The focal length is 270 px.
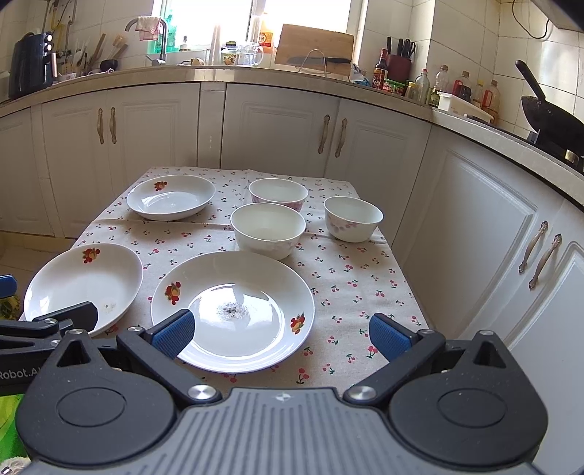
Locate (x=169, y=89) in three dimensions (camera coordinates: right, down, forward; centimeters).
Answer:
(-38.1, -54.4, 74.4)

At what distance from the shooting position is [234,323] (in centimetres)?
29.7

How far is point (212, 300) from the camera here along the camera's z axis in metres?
0.321

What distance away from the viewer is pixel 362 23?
0.982 m

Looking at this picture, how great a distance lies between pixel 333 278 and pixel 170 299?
0.226 meters

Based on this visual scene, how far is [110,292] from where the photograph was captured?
0.302 metres

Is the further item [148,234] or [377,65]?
[377,65]

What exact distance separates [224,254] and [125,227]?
228 mm

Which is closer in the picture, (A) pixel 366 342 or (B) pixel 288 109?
(A) pixel 366 342

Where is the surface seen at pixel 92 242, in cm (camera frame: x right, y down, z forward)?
(-32.8, -1.5, 38.9)

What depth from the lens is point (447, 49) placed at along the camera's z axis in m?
0.818

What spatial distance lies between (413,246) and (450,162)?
0.368 meters

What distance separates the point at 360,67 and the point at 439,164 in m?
0.679

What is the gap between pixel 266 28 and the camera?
1.013 meters

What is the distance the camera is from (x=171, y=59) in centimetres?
102.2

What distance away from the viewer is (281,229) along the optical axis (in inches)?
17.15

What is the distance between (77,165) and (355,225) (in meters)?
1.108

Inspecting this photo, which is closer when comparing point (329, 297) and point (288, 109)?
point (329, 297)

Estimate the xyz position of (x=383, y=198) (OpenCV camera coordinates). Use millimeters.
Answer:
(405, -208, 1022)

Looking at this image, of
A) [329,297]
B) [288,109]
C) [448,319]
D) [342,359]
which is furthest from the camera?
[288,109]

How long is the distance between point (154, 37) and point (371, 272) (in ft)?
4.374

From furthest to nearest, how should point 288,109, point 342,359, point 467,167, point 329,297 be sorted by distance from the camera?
point 288,109, point 467,167, point 329,297, point 342,359

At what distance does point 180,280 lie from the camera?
317 mm
